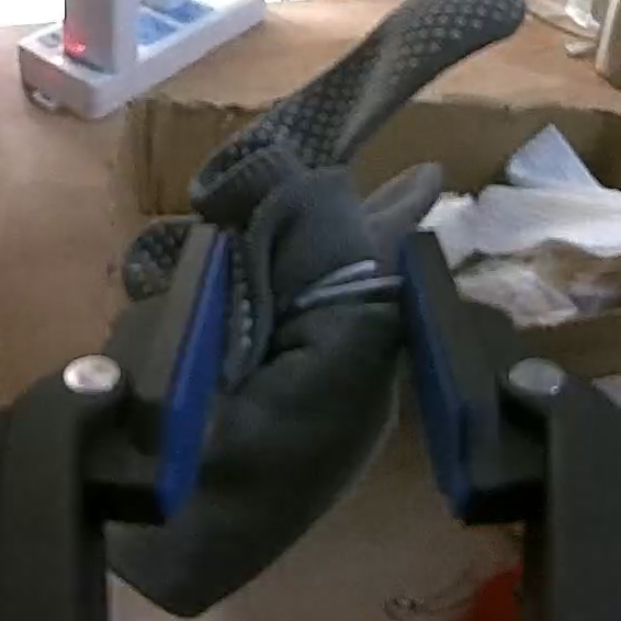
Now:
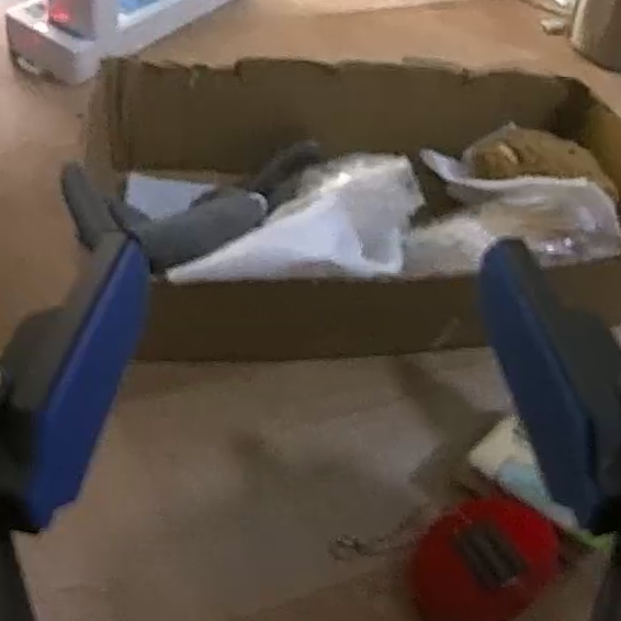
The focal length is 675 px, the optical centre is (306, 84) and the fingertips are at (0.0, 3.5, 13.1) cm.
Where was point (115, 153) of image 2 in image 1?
[143, 197]
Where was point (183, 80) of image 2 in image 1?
[215, 121]
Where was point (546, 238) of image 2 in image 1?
[597, 282]
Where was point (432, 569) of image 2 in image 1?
out of view
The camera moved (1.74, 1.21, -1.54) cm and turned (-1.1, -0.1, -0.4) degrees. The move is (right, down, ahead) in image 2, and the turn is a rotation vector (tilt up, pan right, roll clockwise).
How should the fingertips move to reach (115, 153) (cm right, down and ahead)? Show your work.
Same point in image 1: (143, 197)
Lens distortion: small
Corrected for the turn = (143, 197) rotated by (1.1, 0.1, 0.4) degrees = (144, 183)
Parallax in y = 183 - 153 = 30 px
Pixels from centre = 183 - 84 = 99 px
Depth = (focal length * move down - pixels from centre * move ahead) / parallax = (675 * 1.21 - 99 * (-1.54)) / 30 = (816.75 - (-152.46)) / 30 = 969.21 / 30 = 32.3 cm
Right of the camera ≈ -9.4 cm
Down from the camera ≈ 3.4 cm
Offset = (right, down, depth) - fingertips = (-9.4, 3.4, 32.3) - (0.0, 3.5, 13.1) = (-9.4, -0.1, 19.2) cm
Between the fingers? no
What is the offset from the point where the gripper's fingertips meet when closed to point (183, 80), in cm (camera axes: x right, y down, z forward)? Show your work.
Same point in image 1: (215, 121)
Lens distortion: small
Corrected for the turn = (215, 121) rotated by (1.1, 0.1, 0.4) degrees = (216, 107)
Parallax in x = 216 - 183 = 33 px
Pixels from centre = 216 - 306 = -90 px
Depth = (focal length * move right - pixels from centre * move ahead) / parallax = (675 * 1.74 - (-90) * (-1.54)) / 33 = (1174.5 - 138.6) / 33 = 1035.9 / 33 = 31.4 cm
Right of the camera = (x - centre x) * depth / focal length = (183 - 306) * 31.4 / 675 = -5.7 cm
Down from the camera = (y - centre y) * depth / focal length = (80 - 84) * 31.4 / 675 = -0.2 cm
Offset = (right, down, depth) - fingertips = (-5.7, -0.2, 31.4) - (0.0, 3.5, 13.1) = (-5.7, -3.7, 18.3) cm
Between the fingers? no
